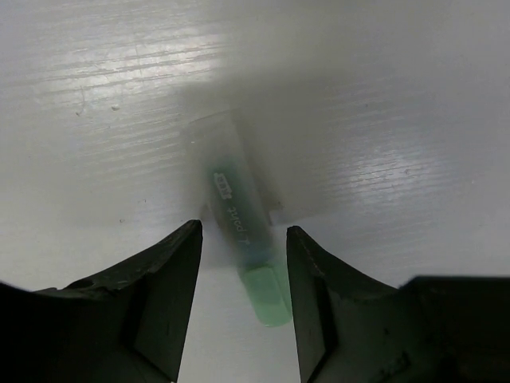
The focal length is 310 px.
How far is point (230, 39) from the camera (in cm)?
11.9
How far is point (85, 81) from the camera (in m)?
0.125
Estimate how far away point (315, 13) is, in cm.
11.6
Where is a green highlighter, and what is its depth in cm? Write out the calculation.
Location: (215, 147)
Edges: (221, 229), (265, 212)
Span in the image = sqrt((265 - 221)**2 + (229 - 212)**2) = 47 px
Physical span ~ 2.3 cm
Distance from the camera = focal length * physical span / span in the image = 310 * 2.3 / 47 = 15.2 cm
